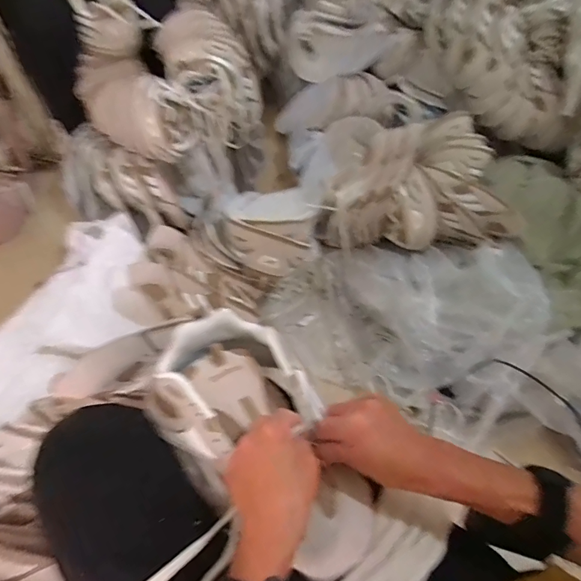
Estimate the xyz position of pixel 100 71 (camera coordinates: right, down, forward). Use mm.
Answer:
(-381, -439, 786)

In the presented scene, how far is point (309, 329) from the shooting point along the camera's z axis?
79.4 cm

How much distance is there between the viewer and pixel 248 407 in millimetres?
376

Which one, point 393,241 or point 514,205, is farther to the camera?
point 514,205

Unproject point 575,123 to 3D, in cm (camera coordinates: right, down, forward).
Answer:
(65.3, -38.2, 86.9)

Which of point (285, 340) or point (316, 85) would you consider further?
point (316, 85)

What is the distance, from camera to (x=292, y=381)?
0.381 meters

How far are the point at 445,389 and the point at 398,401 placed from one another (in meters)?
0.089

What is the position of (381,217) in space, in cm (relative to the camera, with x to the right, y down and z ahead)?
(18.0, -14.4, 76.4)

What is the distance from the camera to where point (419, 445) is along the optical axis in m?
0.326

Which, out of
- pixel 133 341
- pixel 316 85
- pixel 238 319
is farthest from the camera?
pixel 316 85

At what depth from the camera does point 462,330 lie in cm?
70.9

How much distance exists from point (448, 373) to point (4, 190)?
3.326 ft

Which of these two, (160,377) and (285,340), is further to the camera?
(285,340)

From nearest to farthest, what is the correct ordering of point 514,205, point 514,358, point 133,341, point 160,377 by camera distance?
point 160,377 → point 133,341 → point 514,358 → point 514,205

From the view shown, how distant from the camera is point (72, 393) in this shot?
18.19 inches

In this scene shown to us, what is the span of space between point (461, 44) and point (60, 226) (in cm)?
104.9

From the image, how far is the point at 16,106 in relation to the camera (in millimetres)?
904

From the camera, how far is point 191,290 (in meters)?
0.686

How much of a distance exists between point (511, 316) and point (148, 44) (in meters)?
0.906

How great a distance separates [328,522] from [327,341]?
48.6 cm

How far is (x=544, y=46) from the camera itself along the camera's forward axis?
0.957 meters

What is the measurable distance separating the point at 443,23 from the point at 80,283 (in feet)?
3.278
